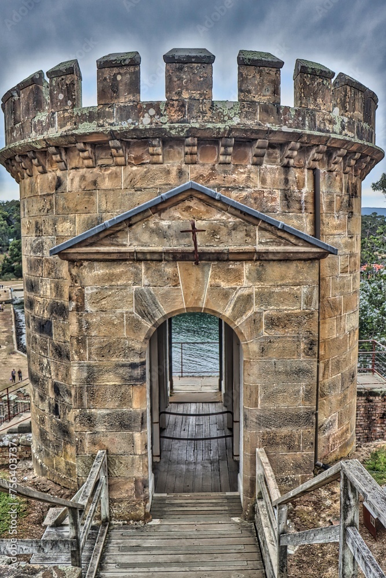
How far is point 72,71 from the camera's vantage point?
563 centimetres

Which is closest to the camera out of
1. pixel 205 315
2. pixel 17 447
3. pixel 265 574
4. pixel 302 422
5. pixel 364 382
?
pixel 265 574

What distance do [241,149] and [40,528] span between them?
210 inches

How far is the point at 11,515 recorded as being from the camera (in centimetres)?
590

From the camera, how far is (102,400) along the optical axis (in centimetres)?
556

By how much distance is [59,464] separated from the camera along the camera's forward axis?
645 cm

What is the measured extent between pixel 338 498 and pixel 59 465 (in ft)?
12.6

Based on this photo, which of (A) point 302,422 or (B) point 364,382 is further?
(B) point 364,382

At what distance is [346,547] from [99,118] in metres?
4.96

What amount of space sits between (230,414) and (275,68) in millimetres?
5939

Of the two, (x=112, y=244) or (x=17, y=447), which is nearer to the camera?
(x=112, y=244)

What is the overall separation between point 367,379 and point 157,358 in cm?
562

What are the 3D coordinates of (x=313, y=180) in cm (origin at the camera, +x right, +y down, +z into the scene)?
(158, -142, 592)

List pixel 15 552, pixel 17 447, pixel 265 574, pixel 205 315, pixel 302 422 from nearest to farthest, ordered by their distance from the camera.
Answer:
1. pixel 15 552
2. pixel 265 574
3. pixel 302 422
4. pixel 17 447
5. pixel 205 315

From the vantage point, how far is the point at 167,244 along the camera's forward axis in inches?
211

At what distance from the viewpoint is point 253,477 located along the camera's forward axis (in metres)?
5.61

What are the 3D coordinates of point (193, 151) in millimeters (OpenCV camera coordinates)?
(0, -1638, 5398)

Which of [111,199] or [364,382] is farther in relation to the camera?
[364,382]

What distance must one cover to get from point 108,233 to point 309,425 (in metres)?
3.40

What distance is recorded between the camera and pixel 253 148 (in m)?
5.51

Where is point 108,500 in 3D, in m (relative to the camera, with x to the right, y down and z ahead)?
(-1.05, 2.63, 5.61)

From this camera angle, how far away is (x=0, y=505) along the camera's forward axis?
612 centimetres

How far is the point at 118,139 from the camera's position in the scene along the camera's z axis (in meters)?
5.33
